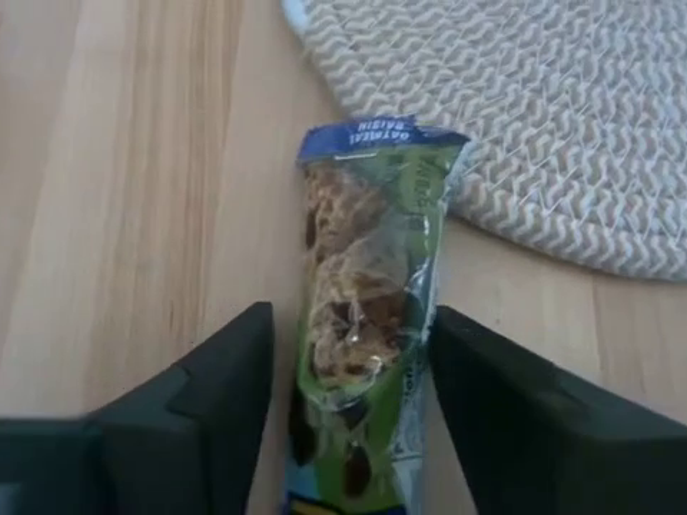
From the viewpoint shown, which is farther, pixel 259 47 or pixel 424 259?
pixel 259 47

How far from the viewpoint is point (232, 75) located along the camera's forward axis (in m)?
0.11

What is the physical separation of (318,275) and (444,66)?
0.06 metres

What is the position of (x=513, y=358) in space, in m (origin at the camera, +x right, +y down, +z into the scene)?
(0.029, 0.017, 0.082)

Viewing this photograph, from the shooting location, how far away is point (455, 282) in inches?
4.10

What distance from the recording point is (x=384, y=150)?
9.3 centimetres

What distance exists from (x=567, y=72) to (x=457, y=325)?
0.224ft

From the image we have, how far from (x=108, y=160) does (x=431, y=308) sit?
0.08 m

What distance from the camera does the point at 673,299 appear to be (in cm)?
10.9

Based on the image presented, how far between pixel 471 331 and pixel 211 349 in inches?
2.00

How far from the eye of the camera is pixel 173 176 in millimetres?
106

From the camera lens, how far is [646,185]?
110 millimetres

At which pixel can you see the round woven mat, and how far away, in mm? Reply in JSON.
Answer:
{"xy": [567, 116], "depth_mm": 112}

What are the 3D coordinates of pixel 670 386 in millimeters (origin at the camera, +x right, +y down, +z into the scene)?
(69, 28, 104)

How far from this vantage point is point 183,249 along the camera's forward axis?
101 mm

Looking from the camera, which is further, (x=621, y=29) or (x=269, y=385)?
(x=621, y=29)

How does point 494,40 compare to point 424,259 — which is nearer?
point 424,259

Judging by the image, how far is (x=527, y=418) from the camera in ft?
0.23
